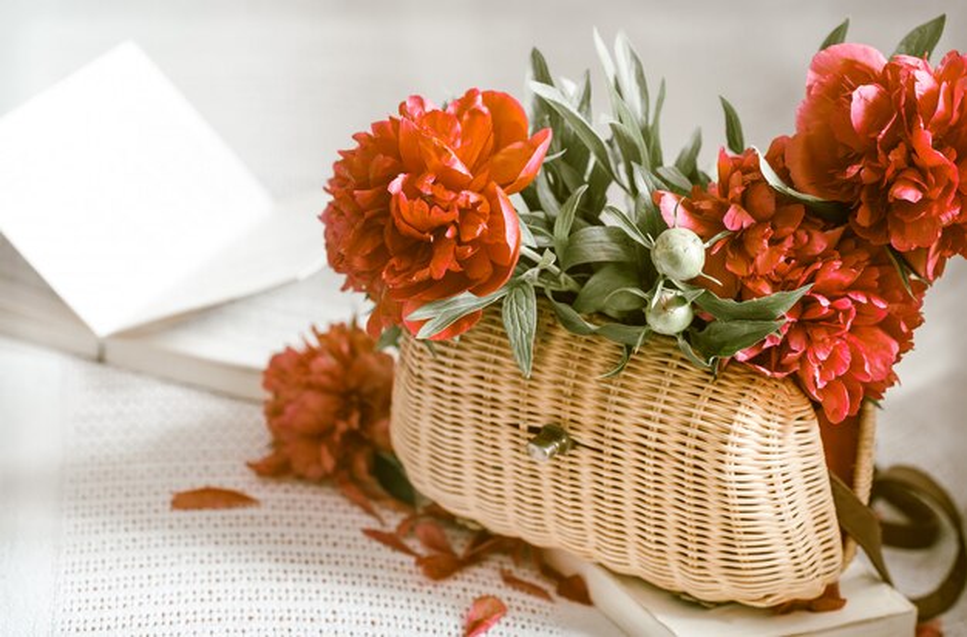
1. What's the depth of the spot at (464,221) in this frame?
91.8cm.
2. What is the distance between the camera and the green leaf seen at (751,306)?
93.5cm.
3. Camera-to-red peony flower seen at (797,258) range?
94.1cm.
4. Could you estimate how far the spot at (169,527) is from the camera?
113.1cm.
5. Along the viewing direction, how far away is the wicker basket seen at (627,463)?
99.8cm.
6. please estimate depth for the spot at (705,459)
97.5cm.
